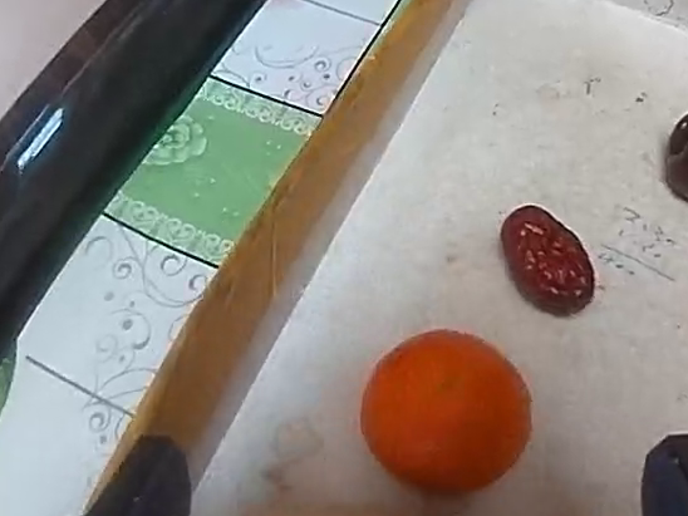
### Scanning the photo from its right edge to its left, does the centre come after or before the red date?
after

### If the orange at (441, 399) slid into the red date, which way would the red date get knocked from the camera's view, left or right?
right

### If the image is revealed gradually from the bottom up, which of the orange at (441, 399) or the red date appears first?
the orange

